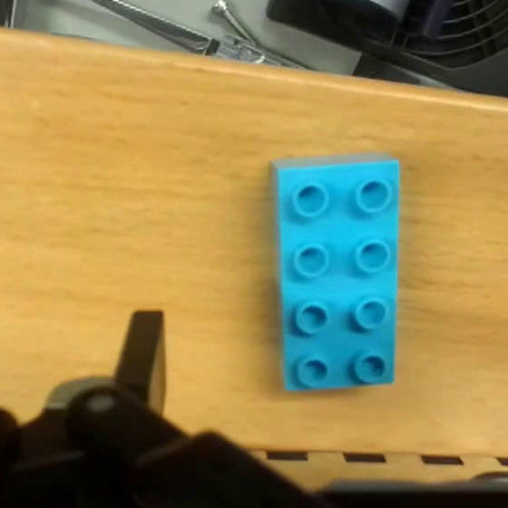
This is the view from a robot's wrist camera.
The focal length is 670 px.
Let me check the distance from the blue building block near [339, 271] to the counter near [53, 204]. Use cm.
9.5 cm or so.
width of the blue building block near [339, 271] (cm)?
About 3.7 cm.
How big is the blue building block near [339, 271] along its longest side (cm)?
Approximately 7.6 cm.
